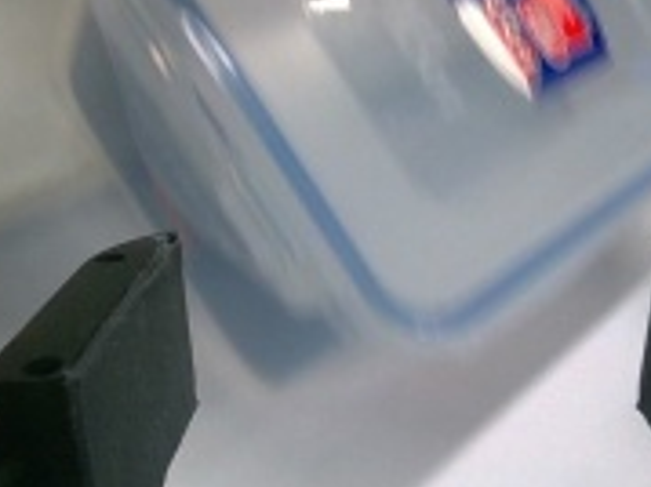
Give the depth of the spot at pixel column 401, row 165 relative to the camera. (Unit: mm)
166 millimetres
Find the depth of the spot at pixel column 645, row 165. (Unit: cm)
20.3 centimetres
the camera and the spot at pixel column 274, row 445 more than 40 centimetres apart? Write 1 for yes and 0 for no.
0
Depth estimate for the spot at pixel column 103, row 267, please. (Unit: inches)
3.9 inches
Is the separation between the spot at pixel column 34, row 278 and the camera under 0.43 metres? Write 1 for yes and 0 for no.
1
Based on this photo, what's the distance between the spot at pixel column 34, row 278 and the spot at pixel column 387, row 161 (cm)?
9.6 centimetres
